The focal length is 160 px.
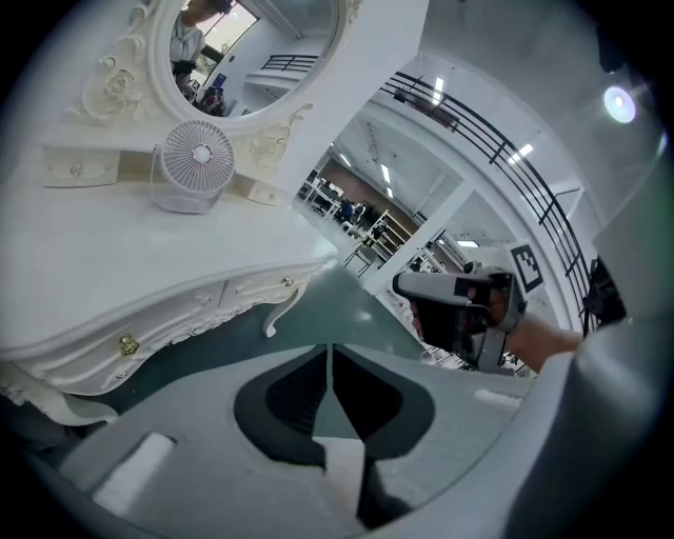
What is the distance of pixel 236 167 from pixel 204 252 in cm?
31.7

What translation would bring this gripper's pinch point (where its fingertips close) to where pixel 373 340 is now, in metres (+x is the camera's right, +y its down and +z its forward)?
(0.457, 0.821, 1.698)

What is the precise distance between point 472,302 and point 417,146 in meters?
3.597

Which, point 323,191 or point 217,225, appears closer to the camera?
point 217,225

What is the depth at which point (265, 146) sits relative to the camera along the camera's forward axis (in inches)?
18.42

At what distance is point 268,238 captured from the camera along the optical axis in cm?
40.4

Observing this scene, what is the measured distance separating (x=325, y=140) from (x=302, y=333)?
4.337 feet

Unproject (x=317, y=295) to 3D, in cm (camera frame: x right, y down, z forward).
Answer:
(-20.2, 30.5, 180.2)

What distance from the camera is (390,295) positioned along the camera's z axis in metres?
3.159

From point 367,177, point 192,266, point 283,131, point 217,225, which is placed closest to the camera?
point 192,266

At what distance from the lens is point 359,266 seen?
3.731m

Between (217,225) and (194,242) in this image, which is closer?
(194,242)

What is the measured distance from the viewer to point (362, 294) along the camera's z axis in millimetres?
2688

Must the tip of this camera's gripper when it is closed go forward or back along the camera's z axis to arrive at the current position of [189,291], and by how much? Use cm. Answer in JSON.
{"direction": "forward", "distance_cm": 8.9}

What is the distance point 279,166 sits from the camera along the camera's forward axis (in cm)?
60.1

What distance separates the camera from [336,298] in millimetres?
2027

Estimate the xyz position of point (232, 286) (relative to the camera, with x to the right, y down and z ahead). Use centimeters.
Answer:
(-22.1, 3.9, 30.7)

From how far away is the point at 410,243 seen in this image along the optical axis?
7.493 feet

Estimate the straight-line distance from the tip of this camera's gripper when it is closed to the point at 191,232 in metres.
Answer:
0.325

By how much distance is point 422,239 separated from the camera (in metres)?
2.181

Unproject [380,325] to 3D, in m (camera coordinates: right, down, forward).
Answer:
(0.670, 0.839, 2.212)

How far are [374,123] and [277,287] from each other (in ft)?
13.251

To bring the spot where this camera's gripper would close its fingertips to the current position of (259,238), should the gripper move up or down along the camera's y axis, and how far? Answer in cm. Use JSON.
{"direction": "up", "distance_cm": 13.0}

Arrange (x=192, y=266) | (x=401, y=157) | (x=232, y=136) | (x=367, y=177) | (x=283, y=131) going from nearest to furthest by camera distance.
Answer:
(x=192, y=266) < (x=232, y=136) < (x=283, y=131) < (x=401, y=157) < (x=367, y=177)

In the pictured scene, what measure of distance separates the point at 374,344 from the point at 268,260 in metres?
1.792

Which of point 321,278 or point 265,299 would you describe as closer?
point 265,299
